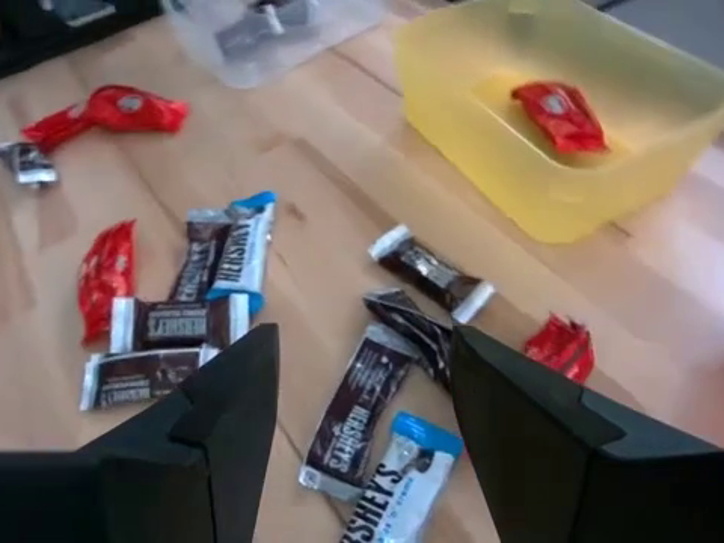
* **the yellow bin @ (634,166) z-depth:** 258 millimeters.
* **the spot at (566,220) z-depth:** 278 millimeters.
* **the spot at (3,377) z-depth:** 267 millimeters.
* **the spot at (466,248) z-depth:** 304 millimeters.
